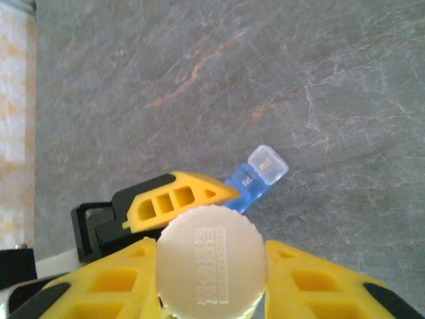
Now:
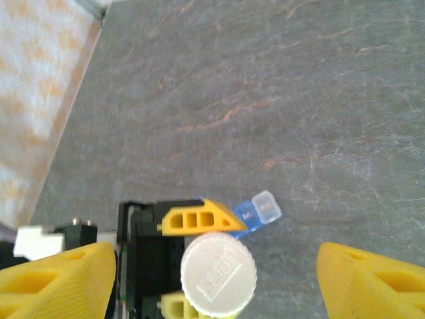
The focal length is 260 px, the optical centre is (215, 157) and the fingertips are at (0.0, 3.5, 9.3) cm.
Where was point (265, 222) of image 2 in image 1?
[271, 182]
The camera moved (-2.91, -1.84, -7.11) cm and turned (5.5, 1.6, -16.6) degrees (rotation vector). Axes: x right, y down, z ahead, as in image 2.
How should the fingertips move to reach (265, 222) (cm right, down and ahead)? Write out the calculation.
In image 1: (271, 182)
Lens distortion: small
With the camera's turn undone = (271, 182) rotated by (-5.5, -1.6, 16.6) degrees = (251, 221)
Shift in x = 251 − 265 = -14 px
Pixels from centre = 251 − 215 = 36 px
Depth = (focal length × move right − pixels from centre × move ahead) ÷ shift = (260 × (-2.91) − 36 × (-7.11)) ÷ (-14) = (-756.6 − (-255.96)) ÷ (-14) = -500.64 ÷ (-14) = 35.8 cm
Right of the camera = (x − centre x) × depth ÷ focal length = (265 − 215) × 35.8 ÷ 260 = 6.9 cm
Down from the camera = (y − centre y) × depth ÷ focal length = (222 − 157) × 35.8 ÷ 260 = 8.9 cm
From the fingertips = (right, down, depth) − fingertips = (6.9, 8.9, 35.8) − (0.0, 3.5, 9.3) = (6.9, 5.4, 26.5) cm
Between the fingers? no
